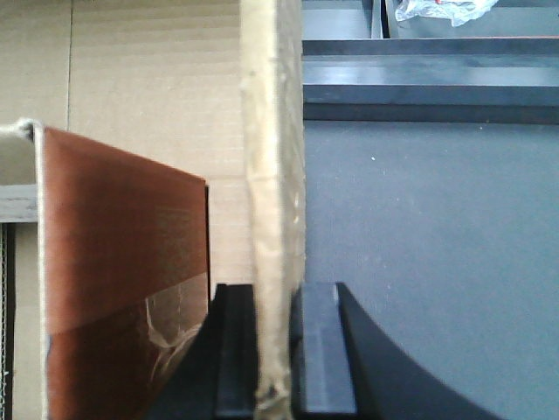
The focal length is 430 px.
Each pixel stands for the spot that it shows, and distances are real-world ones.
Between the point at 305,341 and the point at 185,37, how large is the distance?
0.824ft

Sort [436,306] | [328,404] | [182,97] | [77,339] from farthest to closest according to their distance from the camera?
[436,306]
[182,97]
[77,339]
[328,404]

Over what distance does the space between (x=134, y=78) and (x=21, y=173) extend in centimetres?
14.4

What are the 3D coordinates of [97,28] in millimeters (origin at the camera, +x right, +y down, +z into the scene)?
(-121, -113, 292)

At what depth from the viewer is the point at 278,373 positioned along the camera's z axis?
77 millimetres

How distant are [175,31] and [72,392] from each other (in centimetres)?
23.8

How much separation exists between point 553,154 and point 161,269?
0.67m

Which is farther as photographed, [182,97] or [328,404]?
[182,97]

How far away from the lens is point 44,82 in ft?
0.97

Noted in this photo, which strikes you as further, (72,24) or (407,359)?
(72,24)

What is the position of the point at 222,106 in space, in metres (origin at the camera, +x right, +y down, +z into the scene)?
(-0.036, -0.059, 0.282)

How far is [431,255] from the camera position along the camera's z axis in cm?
57.5

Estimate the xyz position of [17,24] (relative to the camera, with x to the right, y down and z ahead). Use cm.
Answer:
(-18.3, -12.1, 30.6)

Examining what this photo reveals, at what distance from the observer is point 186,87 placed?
28.6cm

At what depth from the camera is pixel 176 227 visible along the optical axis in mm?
188

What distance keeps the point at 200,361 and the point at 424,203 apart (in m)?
0.58

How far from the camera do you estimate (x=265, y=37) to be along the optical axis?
0.08 meters

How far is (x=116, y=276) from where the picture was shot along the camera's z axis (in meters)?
0.13

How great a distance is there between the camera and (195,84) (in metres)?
0.29

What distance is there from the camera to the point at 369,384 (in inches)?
2.73

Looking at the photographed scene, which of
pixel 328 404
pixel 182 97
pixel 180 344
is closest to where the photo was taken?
pixel 328 404
